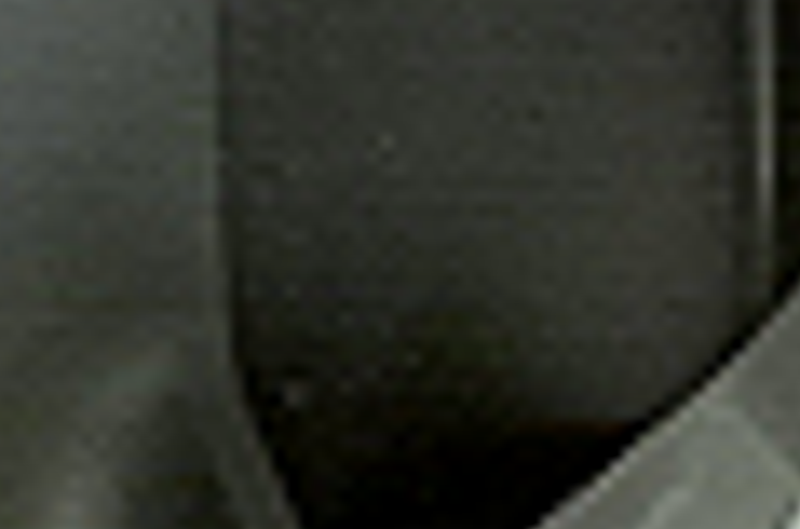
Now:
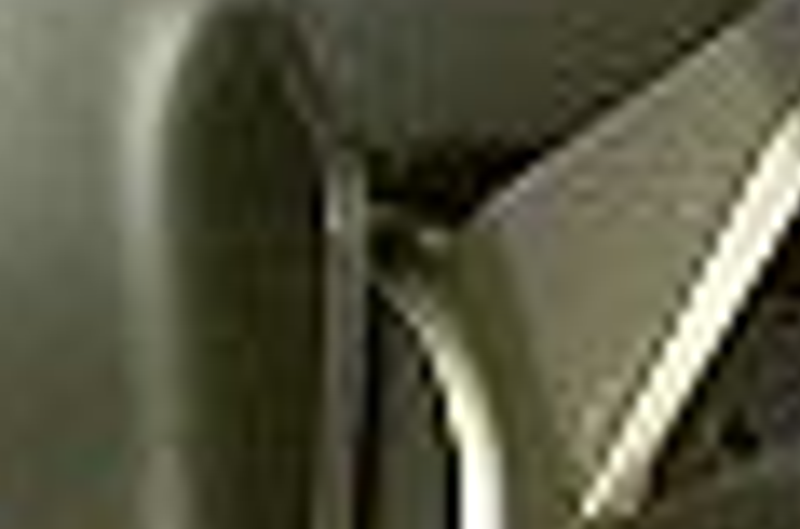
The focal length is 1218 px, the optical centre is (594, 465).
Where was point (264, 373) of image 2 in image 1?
out of view
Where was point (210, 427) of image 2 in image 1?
out of view
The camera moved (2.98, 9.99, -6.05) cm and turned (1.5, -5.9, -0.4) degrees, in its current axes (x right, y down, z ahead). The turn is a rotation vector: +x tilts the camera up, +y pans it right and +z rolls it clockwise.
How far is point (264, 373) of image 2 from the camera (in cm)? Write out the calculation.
In image 1: out of view, so can't triangulate
Depth by eye ≈ 28.9 cm
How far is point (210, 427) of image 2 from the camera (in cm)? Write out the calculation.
In image 1: out of view, so can't triangulate
Depth by eye ≈ 29.6 cm
